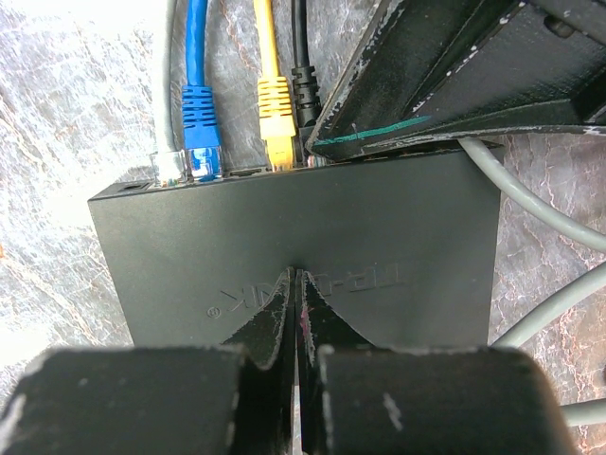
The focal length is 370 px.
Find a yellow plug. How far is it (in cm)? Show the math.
Position in the image: (276, 120)
Opposite edges: (257, 86), (286, 83)
Apparent size = √((286 − 257)² + (86 − 83)²) = 29 px
Physical size ≈ 1.1 cm
Depth = focal length × physical size ÷ apparent size = 370 × 1.1 ÷ 29 = 14.0 cm
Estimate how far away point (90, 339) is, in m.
0.181
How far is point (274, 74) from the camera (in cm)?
13.8
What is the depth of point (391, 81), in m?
0.111
